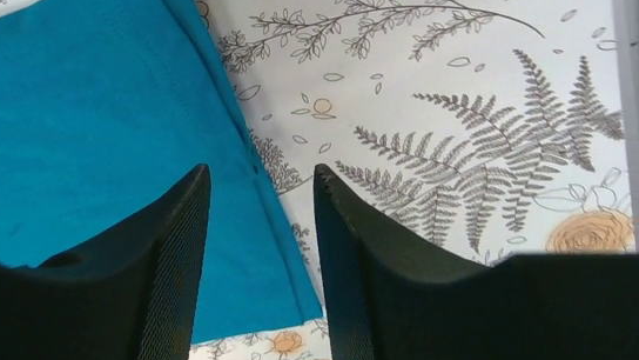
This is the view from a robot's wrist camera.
(1) What distance lies between the blue fabric at [48, 120] and the tips of the gripper? Roughly is fine.
Solution: The straight-line distance between the gripper tips and the blue fabric at [48, 120] is 11 cm.
